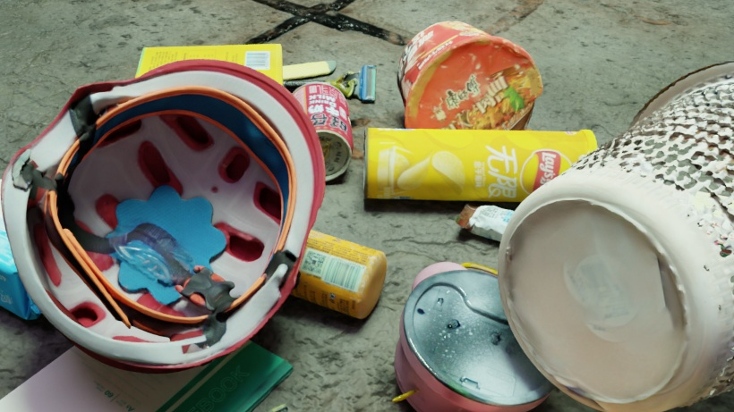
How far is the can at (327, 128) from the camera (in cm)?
83.4
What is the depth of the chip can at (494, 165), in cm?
78.2
